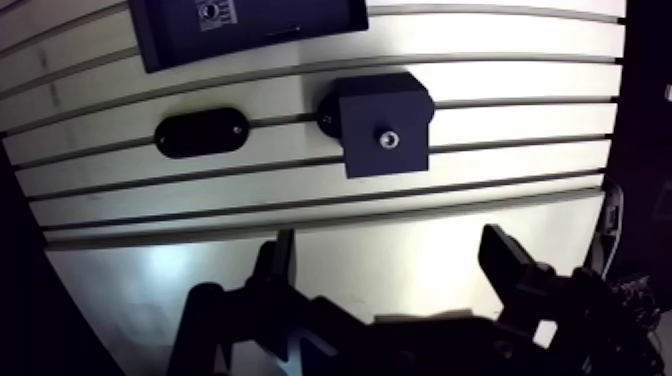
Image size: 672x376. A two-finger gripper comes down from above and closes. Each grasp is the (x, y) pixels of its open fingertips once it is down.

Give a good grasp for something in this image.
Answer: [[266, 27], [271, 55]]

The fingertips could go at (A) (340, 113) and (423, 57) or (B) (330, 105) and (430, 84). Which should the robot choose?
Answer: B

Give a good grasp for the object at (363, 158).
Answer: [[330, 108], [428, 82]]

